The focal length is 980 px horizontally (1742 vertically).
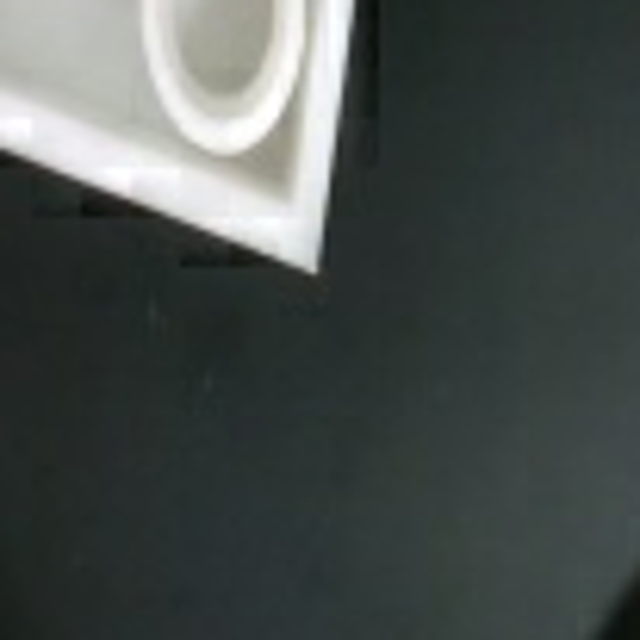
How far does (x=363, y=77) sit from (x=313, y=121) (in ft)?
0.105

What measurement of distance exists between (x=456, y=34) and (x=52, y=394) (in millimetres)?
105

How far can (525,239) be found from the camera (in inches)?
9.31

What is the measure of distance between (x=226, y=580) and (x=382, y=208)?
62 millimetres

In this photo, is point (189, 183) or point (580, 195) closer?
point (189, 183)

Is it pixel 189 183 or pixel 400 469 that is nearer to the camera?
pixel 189 183

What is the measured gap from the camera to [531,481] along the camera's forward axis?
24.2 cm

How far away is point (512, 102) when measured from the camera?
0.233m

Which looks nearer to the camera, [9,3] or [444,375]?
[9,3]

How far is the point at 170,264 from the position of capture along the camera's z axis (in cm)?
22.6

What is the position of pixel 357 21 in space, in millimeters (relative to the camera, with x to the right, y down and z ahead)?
(9, -39, 227)

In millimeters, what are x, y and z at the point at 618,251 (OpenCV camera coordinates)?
(73, -9, 240)

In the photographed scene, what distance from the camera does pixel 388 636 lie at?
240mm

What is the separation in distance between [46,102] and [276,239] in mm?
49

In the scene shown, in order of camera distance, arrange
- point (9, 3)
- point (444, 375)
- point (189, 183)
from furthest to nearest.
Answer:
point (444, 375), point (9, 3), point (189, 183)

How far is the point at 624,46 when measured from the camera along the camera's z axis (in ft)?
0.773

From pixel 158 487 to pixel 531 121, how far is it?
101 mm

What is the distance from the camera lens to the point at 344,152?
0.751 ft

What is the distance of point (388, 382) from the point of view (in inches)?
9.25

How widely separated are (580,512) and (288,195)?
0.309 feet

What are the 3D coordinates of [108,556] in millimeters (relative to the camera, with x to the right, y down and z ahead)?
(-49, 31, 229)

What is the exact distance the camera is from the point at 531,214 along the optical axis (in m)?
0.236

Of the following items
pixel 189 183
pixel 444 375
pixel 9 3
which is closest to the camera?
pixel 189 183
